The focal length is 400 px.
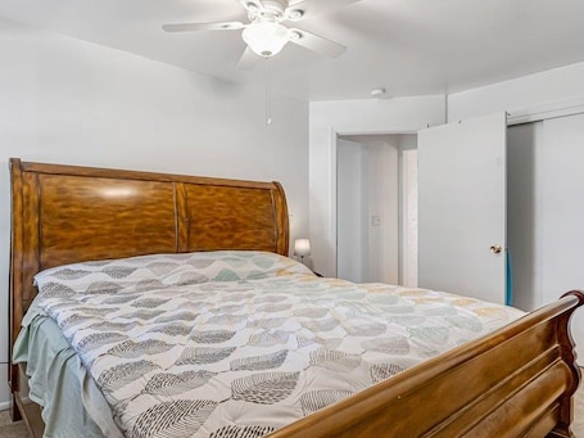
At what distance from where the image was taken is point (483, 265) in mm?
3428

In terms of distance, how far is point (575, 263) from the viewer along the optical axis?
3248 millimetres

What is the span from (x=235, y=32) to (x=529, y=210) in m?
2.81

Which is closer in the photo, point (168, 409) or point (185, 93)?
point (168, 409)

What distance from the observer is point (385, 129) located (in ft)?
13.0

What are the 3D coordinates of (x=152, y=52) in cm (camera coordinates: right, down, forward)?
(-101, -120, 283)

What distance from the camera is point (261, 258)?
9.60ft

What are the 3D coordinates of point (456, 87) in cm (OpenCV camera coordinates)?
(150, -120, 374)

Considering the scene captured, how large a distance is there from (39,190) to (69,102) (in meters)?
0.67

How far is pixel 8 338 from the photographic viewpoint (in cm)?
233

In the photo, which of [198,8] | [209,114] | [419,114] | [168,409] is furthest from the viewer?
[419,114]

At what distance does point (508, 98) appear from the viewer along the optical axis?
3556 millimetres

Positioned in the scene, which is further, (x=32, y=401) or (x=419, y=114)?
(x=419, y=114)

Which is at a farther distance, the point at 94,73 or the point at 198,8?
the point at 94,73

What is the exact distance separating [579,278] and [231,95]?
315cm

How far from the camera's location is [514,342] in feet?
5.02

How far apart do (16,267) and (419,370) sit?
2217mm

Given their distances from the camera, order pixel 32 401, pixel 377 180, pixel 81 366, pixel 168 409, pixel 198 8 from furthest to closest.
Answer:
1. pixel 377 180
2. pixel 198 8
3. pixel 32 401
4. pixel 81 366
5. pixel 168 409

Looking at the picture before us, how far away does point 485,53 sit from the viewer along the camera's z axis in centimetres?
295

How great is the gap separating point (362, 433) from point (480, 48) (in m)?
2.81

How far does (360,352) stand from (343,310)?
519mm

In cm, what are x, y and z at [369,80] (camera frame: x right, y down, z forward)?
(65, -119, 346)

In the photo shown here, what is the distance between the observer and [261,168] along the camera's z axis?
3676 millimetres
